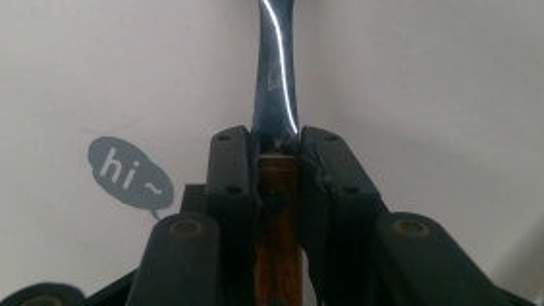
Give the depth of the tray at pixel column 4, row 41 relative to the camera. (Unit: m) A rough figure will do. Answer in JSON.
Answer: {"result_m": 0.13}
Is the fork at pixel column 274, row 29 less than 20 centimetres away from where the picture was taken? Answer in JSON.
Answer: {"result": true}
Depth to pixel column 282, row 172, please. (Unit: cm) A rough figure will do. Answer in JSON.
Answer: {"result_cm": 9}
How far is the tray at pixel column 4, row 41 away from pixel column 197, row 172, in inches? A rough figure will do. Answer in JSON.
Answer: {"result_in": 3}
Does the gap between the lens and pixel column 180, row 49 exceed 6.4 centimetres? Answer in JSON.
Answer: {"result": true}
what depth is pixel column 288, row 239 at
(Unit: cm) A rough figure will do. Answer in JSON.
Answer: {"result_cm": 9}
